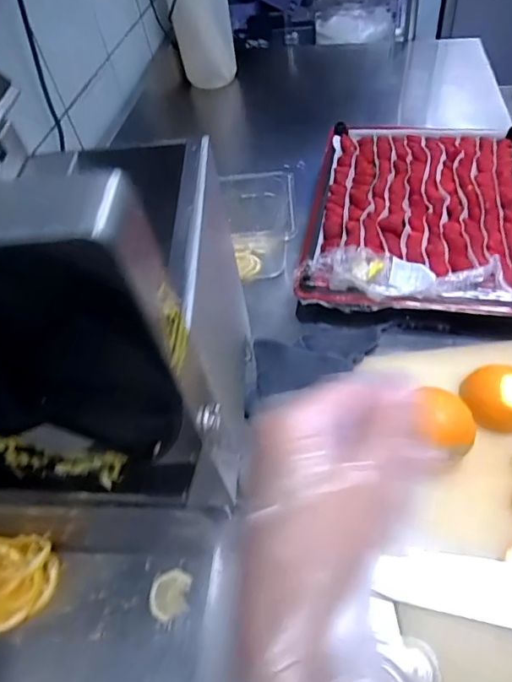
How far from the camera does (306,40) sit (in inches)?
50.57

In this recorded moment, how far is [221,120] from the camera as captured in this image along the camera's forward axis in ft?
4.05

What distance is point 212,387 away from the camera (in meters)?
0.66

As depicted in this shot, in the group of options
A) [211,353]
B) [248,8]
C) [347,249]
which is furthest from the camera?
[248,8]

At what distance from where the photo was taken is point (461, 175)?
0.75m

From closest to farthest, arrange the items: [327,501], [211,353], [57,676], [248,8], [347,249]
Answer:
1. [327,501]
2. [57,676]
3. [347,249]
4. [211,353]
5. [248,8]

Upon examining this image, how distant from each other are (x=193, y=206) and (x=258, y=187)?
0.39m

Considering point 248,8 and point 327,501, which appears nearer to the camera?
point 327,501

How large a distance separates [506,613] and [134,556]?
1.160ft

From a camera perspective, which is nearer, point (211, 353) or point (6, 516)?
point (6, 516)

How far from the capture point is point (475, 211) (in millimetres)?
677

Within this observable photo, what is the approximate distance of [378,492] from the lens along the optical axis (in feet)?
0.61

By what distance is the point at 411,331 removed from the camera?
0.62 m

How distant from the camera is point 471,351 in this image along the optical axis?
0.58m

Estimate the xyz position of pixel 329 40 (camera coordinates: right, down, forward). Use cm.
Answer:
(19.8, -80.8, 126.9)

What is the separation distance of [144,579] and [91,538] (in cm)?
6.6

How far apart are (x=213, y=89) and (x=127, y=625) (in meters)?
1.13

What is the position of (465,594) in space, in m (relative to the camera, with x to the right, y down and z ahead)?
(0.190, 0.228, 0.425)

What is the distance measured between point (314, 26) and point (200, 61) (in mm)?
393

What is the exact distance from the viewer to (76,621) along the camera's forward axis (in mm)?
471

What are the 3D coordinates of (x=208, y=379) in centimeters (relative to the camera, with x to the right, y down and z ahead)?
(-6.4, 5.3, 67.5)

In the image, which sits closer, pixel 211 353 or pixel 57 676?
pixel 57 676

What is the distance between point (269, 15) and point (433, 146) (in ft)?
2.96
